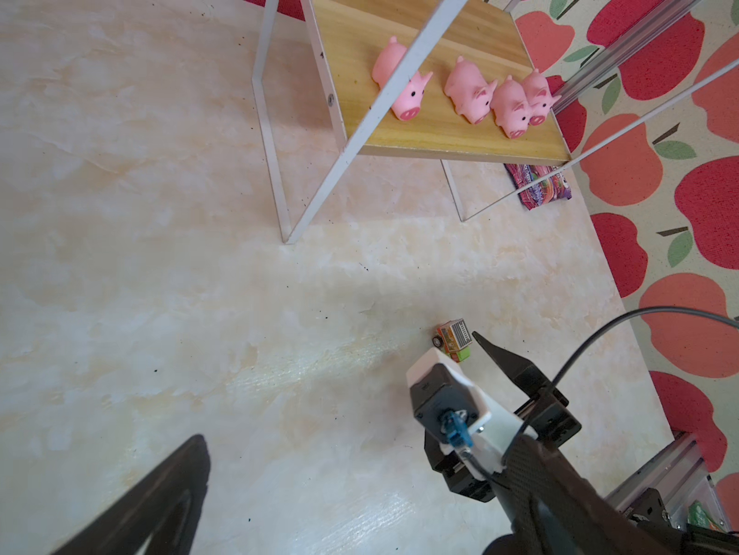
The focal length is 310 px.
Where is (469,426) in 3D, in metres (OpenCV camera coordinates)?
(0.064, 0.089, 0.203)

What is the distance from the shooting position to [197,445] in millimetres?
88

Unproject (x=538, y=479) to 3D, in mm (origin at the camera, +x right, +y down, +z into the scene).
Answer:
(44, 49, 83)

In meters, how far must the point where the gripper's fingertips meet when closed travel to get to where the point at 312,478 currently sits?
0.24

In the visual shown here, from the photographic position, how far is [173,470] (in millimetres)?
77

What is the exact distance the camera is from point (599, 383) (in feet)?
1.77

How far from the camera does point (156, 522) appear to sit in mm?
70

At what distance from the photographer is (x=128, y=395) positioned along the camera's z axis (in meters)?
0.24

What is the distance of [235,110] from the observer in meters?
0.35

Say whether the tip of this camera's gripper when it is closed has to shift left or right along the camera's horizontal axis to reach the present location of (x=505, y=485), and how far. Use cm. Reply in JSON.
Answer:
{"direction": "right", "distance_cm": 9.7}

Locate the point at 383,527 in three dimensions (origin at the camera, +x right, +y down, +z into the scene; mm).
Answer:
(13, 226, 307)

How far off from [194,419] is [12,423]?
0.367 feet

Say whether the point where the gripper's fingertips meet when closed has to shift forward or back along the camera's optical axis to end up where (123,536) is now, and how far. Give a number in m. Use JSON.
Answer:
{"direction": "back", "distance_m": 0.034}

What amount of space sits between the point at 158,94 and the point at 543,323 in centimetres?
59.5

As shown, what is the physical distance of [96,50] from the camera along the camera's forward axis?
11.66 inches

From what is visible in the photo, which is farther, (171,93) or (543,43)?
(543,43)

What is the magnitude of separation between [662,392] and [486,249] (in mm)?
531

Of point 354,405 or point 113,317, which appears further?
point 354,405

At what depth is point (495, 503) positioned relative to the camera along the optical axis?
0.38 m

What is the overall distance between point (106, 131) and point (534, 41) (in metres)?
0.73

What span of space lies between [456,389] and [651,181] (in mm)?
742

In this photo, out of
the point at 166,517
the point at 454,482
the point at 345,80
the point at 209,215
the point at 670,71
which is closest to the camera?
the point at 166,517

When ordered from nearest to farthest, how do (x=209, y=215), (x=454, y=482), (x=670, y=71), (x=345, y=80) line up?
(x=345, y=80) → (x=454, y=482) → (x=209, y=215) → (x=670, y=71)

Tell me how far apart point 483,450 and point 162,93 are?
0.43 m

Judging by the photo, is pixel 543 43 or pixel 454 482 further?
pixel 543 43

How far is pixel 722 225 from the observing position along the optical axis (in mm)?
575

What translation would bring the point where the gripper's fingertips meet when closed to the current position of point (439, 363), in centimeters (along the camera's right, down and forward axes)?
(4.9, 0.3, 11.0)
